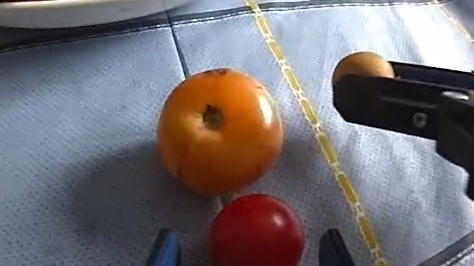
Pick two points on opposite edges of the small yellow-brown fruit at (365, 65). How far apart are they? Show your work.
True span ≈ 2.2 cm
Opposite edges: (334, 68), (389, 63)
Apparent span = √((389 - 334)² + (68 - 63)²) = 55 px
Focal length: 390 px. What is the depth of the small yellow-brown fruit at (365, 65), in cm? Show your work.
Distance = focal length · true span / apparent span = 390 · 2.2 / 55 = 15.6 cm
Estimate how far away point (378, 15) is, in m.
0.242
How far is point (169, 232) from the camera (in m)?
0.114
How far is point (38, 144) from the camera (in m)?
0.146
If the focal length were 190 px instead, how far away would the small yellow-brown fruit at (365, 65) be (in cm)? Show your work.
Distance = focal length · true span / apparent span = 190 · 2.2 / 55 = 7.6 cm
